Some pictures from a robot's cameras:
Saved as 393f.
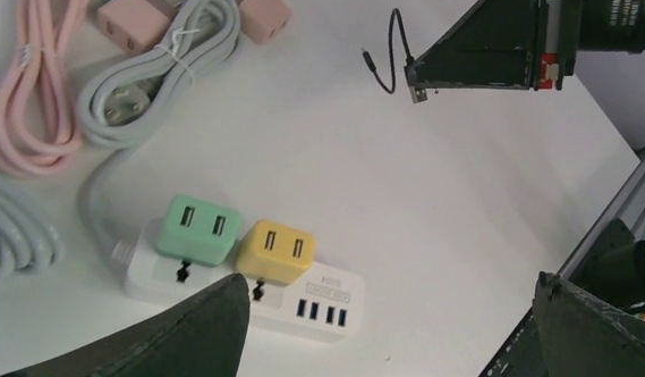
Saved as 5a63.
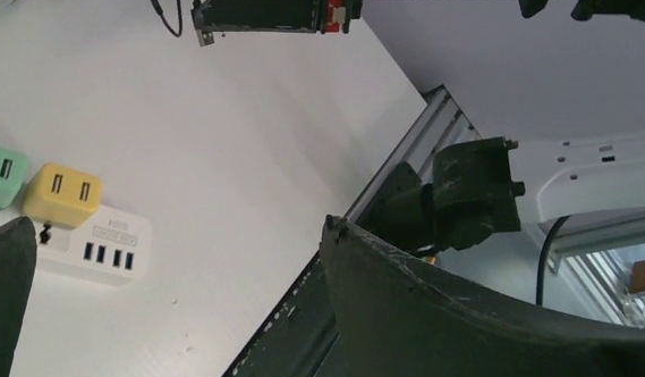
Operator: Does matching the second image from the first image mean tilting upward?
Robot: no
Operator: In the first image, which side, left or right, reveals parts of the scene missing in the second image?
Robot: left
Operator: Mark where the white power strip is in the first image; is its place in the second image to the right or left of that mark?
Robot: left
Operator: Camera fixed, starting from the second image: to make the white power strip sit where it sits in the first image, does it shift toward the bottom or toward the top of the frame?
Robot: toward the bottom
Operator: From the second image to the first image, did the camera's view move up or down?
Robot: up
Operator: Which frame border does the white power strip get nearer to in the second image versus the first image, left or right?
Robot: left
